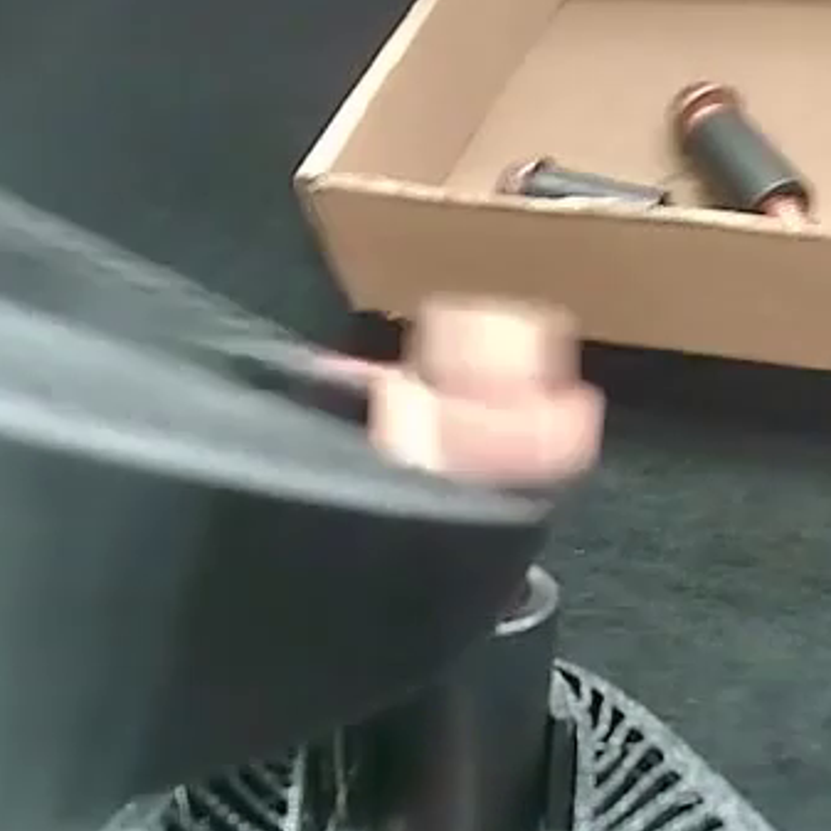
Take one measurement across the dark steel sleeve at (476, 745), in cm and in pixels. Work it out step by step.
Real size ≈ 1.9 cm
Opposite edges: (371, 738), (546, 751)
Size in the image = sqrt((546 - 371)^2 + (751 - 738)^2) = 175 px
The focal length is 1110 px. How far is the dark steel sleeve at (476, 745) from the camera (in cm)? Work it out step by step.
Distance from the camera = focal length * real size / size in the image = 1110 * 1.9 / 175 = 12.1 cm
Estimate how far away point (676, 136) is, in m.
0.309
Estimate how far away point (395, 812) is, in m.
0.119
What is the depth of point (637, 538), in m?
0.239
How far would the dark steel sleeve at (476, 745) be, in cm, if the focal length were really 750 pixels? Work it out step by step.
Distance from the camera = focal length * real size / size in the image = 750 * 1.9 / 175 = 8.1 cm
